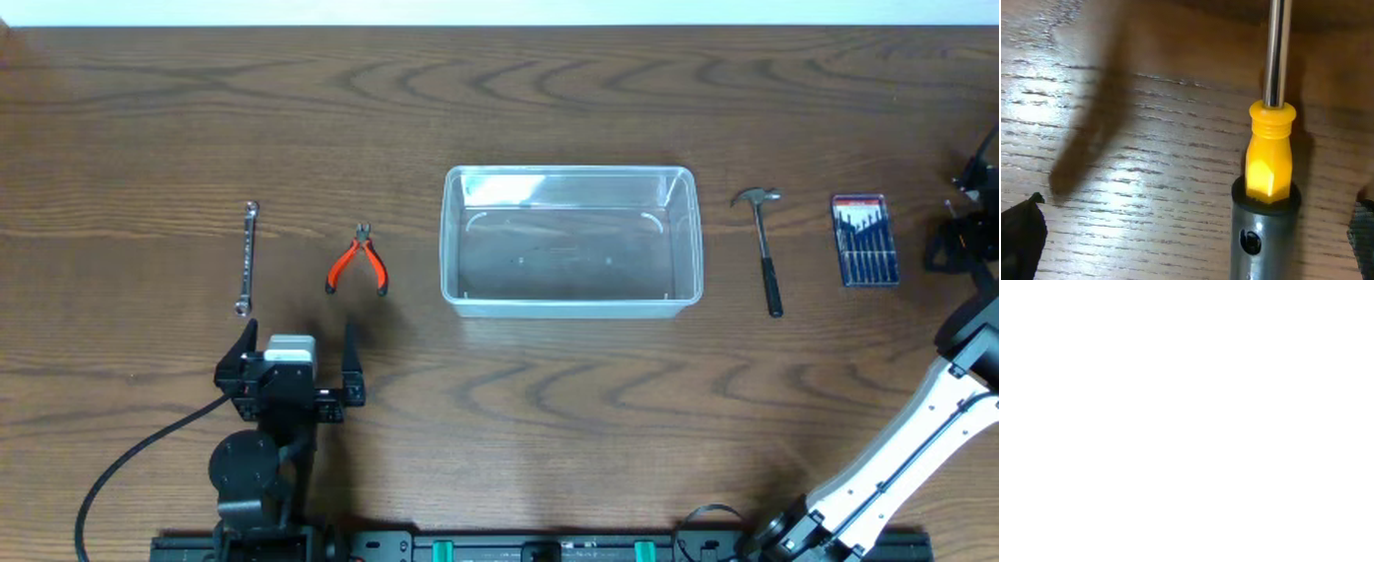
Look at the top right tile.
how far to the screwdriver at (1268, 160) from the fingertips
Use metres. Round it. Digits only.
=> 0.03
